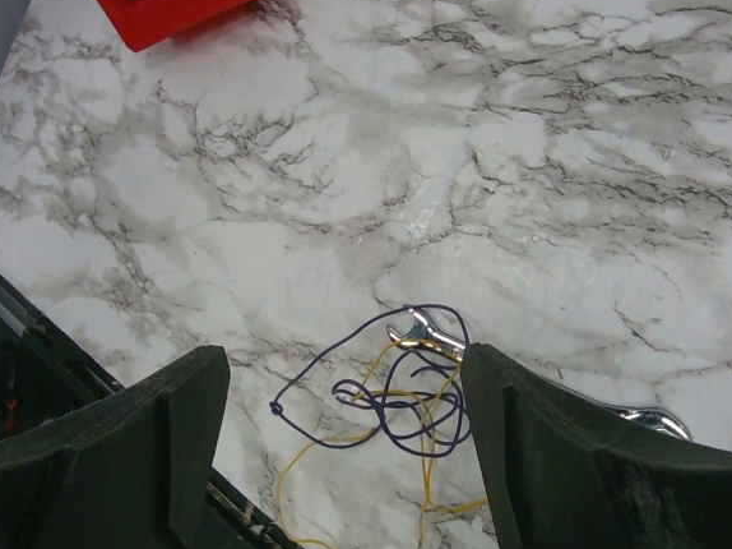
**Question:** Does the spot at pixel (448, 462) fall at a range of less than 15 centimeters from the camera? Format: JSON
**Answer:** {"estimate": false}

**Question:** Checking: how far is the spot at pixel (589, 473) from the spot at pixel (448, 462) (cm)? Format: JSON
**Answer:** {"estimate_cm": 20.0}

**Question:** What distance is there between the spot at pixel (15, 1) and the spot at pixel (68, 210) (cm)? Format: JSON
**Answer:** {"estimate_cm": 30.6}

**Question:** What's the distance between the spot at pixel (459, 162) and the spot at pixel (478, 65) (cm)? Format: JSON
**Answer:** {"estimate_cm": 5.8}

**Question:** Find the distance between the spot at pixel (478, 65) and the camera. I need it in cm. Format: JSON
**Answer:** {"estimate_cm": 28.7}

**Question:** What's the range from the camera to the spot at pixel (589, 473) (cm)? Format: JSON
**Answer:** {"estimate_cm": 6.8}

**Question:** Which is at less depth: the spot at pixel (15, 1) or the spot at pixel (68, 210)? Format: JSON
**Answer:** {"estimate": "spot at pixel (68, 210)"}

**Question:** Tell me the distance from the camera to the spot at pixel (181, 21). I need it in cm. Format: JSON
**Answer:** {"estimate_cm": 36.3}

